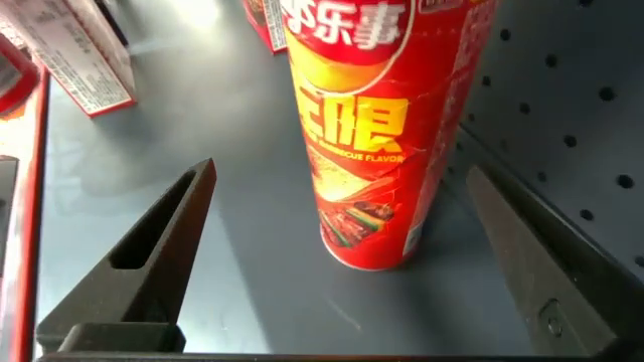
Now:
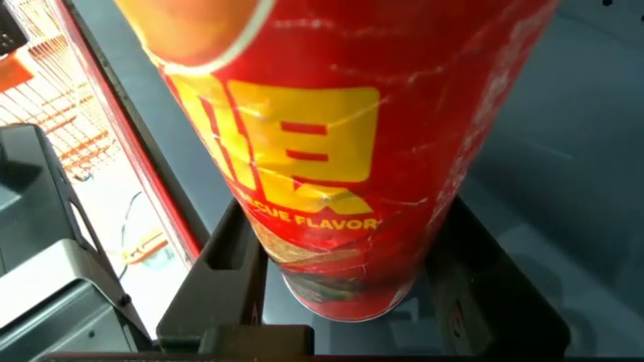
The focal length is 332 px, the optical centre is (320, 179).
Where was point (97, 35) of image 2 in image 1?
[55, 101]
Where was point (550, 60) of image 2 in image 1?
hidden
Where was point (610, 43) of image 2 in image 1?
[463, 200]
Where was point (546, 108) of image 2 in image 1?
hidden
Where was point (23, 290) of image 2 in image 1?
out of view
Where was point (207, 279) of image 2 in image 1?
on the gripper
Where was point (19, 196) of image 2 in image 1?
out of view
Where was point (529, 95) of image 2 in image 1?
hidden
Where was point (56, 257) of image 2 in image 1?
out of view
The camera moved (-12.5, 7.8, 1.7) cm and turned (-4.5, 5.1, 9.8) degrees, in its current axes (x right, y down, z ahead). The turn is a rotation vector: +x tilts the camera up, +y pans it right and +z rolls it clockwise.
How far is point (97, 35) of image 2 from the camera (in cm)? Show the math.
Match in image 1: (55, 101)
Lens distortion: small
With the camera's turn undone = (55, 101) rotated by (4.5, -5.1, -9.8) degrees = (-16, 119)
Parallax in x = -16 − 97 = -113 px
Pixels from centre = -16 − 320 = -336 px
Depth = (focal length × move right − pixels from centre × move ahead) / parallax = (332 × (-12.5) − (-336) × 1.7) / (-113) = (-4150 − (-571.2)) / (-113) = -3578.8 / (-113) = 31.7 cm
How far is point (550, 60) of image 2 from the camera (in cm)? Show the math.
Match in image 1: hidden, so can't triangulate
Depth by eye ≈ 23.9 cm
